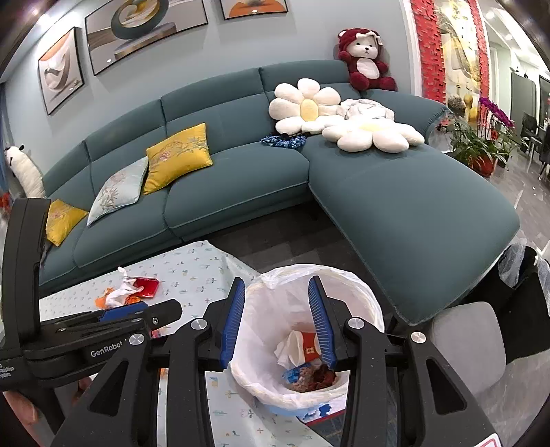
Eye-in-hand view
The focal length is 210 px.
[request] How far away from the viewer does point (365, 341) sit? Answer in m.
[reply] 0.069
[request] How far into the scene is point (368, 145), counting from the camera? Answer in m.
[reply] 0.784
[request] What's farther from the viewpoint: point (301, 353) or point (337, 116)?
[reply] point (337, 116)
